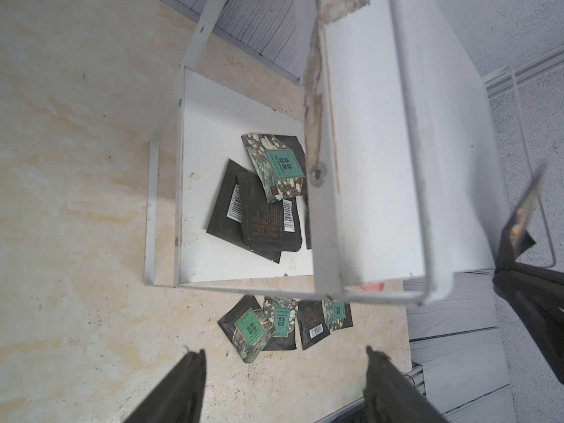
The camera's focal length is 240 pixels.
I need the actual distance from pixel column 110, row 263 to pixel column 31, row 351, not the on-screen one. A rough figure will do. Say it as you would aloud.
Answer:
Four inches
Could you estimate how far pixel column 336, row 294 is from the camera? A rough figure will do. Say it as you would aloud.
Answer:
Three inches
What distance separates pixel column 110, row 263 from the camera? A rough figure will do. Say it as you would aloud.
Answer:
Twelve inches
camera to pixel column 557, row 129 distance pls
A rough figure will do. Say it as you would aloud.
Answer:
Twenty-three inches
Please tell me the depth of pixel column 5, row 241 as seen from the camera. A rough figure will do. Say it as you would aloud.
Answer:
Ten inches
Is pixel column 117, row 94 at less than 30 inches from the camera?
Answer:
Yes
